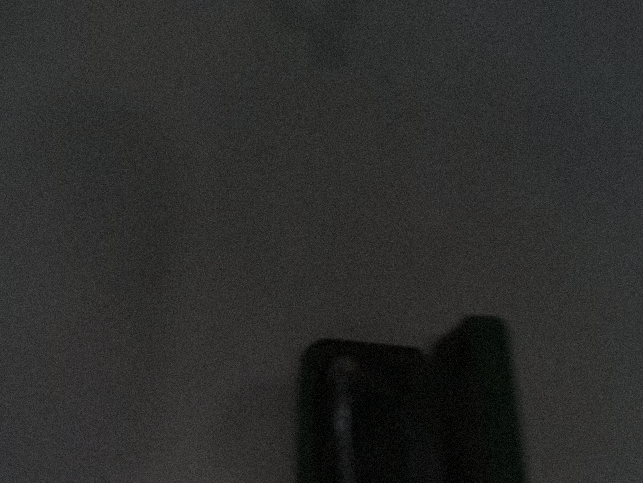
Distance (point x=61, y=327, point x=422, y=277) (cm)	18.6
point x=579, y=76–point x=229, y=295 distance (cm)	32.4
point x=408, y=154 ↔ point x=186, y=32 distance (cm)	14.5
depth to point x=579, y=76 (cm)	45.9
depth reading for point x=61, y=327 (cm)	25.8
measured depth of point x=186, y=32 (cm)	33.5
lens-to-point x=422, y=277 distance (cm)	34.2
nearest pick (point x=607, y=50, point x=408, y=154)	point x=408, y=154
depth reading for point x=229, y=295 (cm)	29.3
